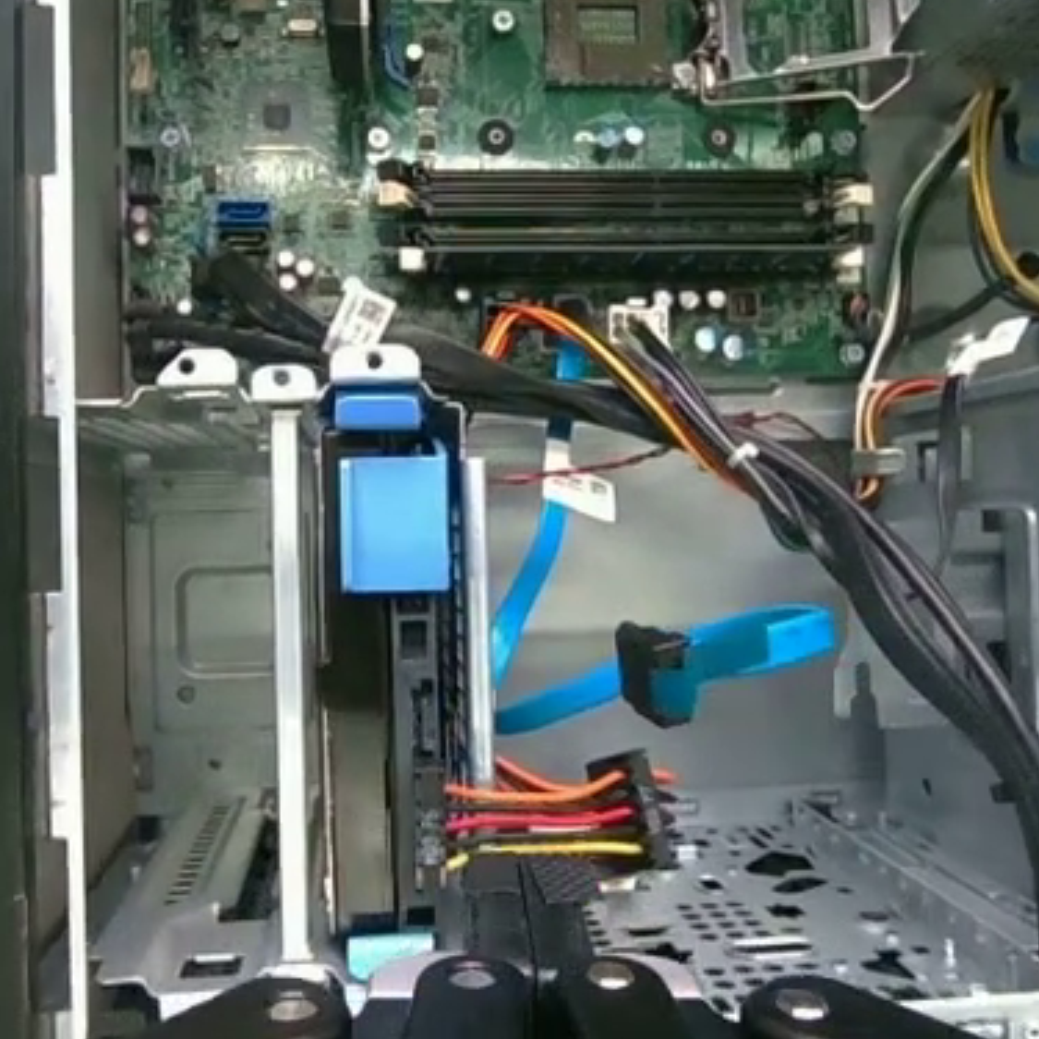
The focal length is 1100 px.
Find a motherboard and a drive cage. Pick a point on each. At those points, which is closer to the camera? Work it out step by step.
Motherboard: at (624, 56), depth ~ 36.5 cm
Drive cage: at (292, 691), depth ~ 21.5 cm
Comparison: 21.5 < 36.5
Closer to the camera: drive cage
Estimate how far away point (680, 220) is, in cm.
35.9
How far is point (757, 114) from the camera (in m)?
0.37
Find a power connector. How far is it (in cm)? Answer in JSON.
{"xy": [644, 810], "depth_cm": 22.8}
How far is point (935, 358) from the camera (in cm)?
38.2
